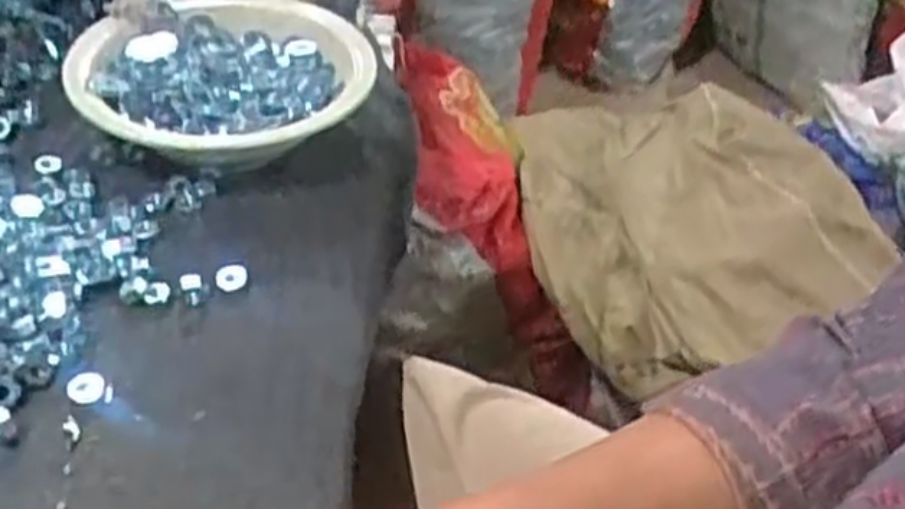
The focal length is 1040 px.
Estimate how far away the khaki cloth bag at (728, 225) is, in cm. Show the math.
Endpoints: (548, 298), (828, 157)
True span: about 25.8 cm
Span in pixels = sqrt((828 - 548)^2 + (298 - 157)^2) = 313 px
Depth = focal length * true span / span in pixels = 1040 * 25.8 / 313 = 85.7 cm
